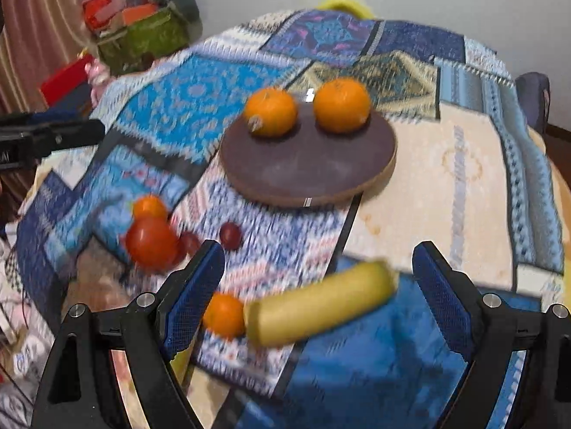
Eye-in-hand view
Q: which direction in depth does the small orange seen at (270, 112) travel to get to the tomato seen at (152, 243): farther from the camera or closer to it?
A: Closer
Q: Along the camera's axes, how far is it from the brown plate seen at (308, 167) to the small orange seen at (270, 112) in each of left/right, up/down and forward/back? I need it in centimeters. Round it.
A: 4 cm left; 6 cm up; 1 cm forward
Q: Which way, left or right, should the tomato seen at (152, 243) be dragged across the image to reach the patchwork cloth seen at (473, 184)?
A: Right
